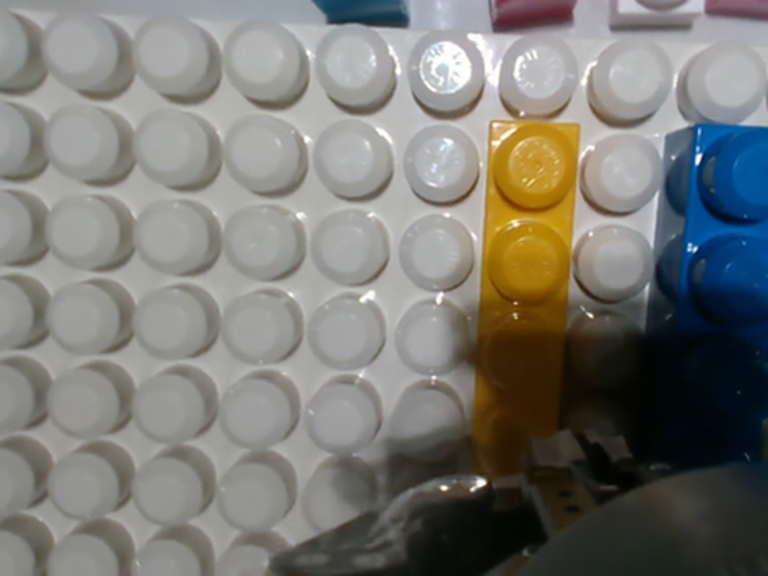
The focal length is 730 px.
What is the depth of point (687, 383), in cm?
23.1
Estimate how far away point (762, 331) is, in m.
0.232
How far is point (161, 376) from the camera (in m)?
0.273
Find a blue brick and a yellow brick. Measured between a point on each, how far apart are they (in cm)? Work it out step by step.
Blue brick: pixel (721, 296), depth ~ 22.5 cm
Yellow brick: pixel (532, 147), depth ~ 24.4 cm
Difference in the image plane ~ 7.4 cm
Depth difference = 24.4 - 22.5 = 1.9 cm
Straight-line distance = sqrt(difference in the image plane**2 + depth difference**2) = sqrt(7.4**2 + 1.9**2) = 7.6 cm
